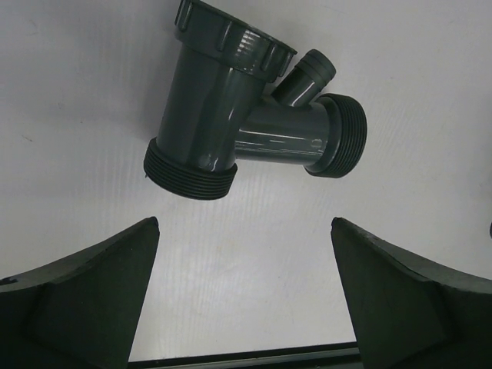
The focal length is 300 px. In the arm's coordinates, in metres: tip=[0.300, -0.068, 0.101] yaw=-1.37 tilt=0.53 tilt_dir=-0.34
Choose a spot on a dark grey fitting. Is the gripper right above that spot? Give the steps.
Dark grey fitting: pixel (219, 119)
Where the gripper would land: (224, 193)
Offset right in the picture ≈ -0.002 m
Offset up in the picture ≈ 0.045 m
Picture right, in the arm's axes = (cos(yaw), sin(yaw)) = (cos(-1.37), sin(-1.37)) = (0.199, -0.980)
Picture up, in the arm's axes = (-sin(yaw), cos(yaw)) = (0.980, 0.199)
Move = offset right * picture right + offset up * picture up = -0.002 * (0.199, -0.980) + 0.045 * (0.980, 0.199) = (0.044, 0.011) m
New position = tip + move = (0.300, -0.068) + (0.044, 0.011) = (0.344, -0.057) m
Distance to move = sqrt(0.044^2 + 0.011^2) = 0.045 m
Lined up (within 0.02 m)? 0.045 >= 0.02, so no
